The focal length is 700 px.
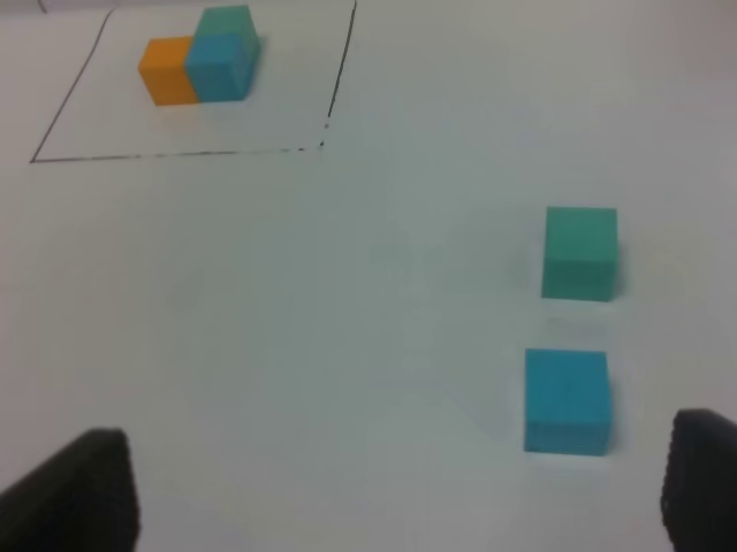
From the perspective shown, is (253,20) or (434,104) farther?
(253,20)

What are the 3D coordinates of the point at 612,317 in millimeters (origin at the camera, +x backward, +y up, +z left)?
(-419, -24, -143)

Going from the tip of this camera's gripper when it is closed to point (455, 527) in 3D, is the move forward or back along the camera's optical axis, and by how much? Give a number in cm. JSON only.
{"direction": "forward", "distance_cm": 23.6}

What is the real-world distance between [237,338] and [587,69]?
349mm

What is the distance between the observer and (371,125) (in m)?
0.558

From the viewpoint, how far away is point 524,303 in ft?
1.423

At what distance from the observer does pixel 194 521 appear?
1.235 ft

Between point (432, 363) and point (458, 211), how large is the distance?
12.4 cm

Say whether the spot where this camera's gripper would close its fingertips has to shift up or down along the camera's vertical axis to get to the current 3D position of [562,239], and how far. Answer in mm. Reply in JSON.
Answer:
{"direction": "up", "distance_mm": 52}

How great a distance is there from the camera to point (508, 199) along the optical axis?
19.26 inches

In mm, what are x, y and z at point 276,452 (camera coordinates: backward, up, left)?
(-394, -99, 53)

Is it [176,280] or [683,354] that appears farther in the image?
[176,280]

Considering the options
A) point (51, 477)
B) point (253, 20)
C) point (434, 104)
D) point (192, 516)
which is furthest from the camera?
point (253, 20)

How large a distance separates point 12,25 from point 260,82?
1.033 feet

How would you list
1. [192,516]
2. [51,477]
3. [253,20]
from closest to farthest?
[51,477] → [192,516] → [253,20]

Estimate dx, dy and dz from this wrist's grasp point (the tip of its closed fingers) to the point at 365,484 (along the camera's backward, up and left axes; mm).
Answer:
(-256, -81, 5)

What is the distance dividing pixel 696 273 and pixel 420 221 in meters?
0.176

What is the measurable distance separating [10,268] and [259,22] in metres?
0.325

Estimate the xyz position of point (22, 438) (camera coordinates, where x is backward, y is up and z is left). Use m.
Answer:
(-0.423, -0.097, 0.208)

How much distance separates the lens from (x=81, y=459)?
0.102m

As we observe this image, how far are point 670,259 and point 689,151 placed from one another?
101 millimetres

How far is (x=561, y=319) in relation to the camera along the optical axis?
423 mm

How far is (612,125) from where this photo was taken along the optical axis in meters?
0.520

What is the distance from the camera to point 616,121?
1.715 ft

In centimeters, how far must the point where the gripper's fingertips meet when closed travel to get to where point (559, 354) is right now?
26.3

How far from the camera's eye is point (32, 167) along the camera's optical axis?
58.3 cm
